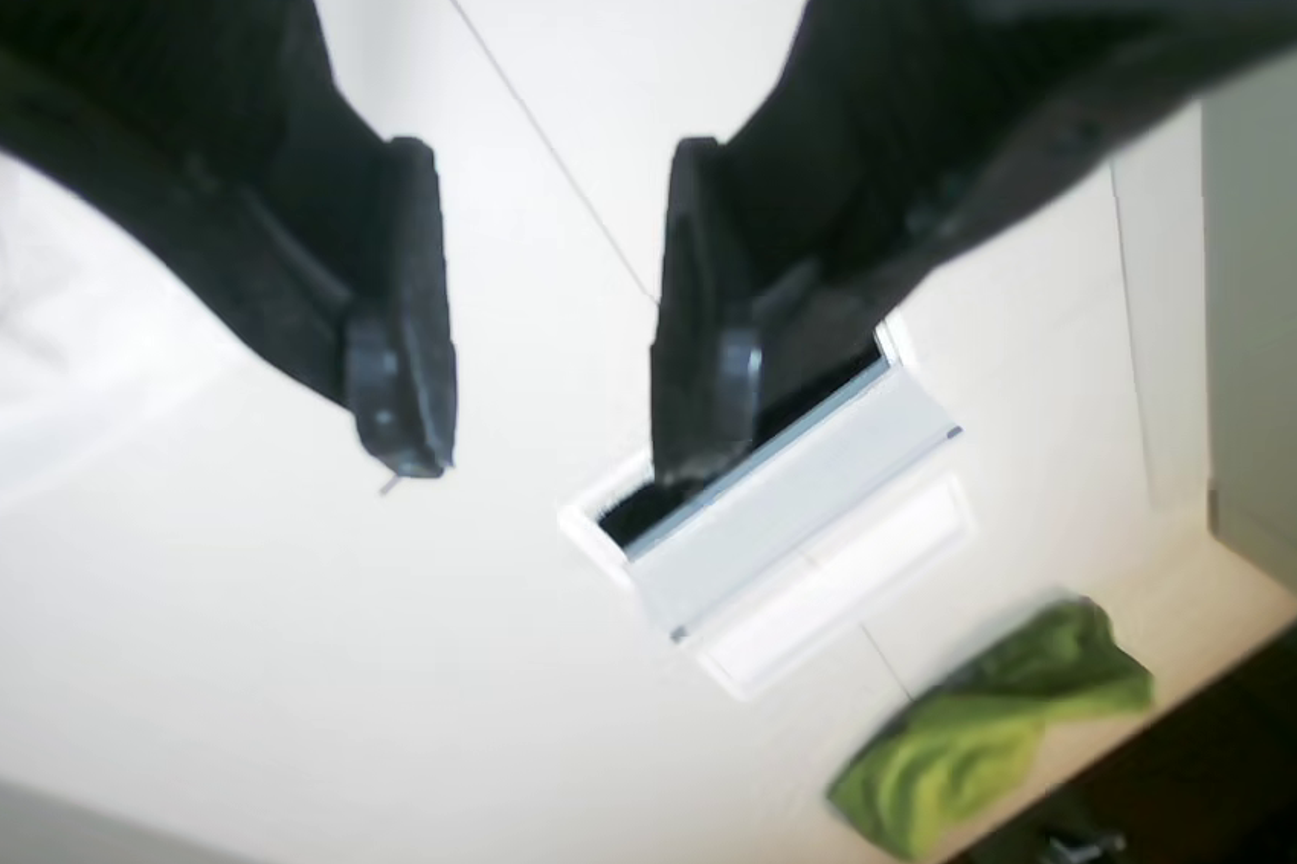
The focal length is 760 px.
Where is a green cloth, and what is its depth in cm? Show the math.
Pixel: (984, 728)
Edges: (858, 830), (1117, 641)
Span in the image = sqrt((1117 - 858)**2 + (830 - 641)**2) = 321 px
Real span ~ 28.2 cm
Depth = focal length * real span / span in the image = 760 * 28.2 / 321 = 66.8 cm
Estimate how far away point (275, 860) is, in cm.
50.7
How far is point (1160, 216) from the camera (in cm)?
47.9
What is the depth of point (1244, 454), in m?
0.580
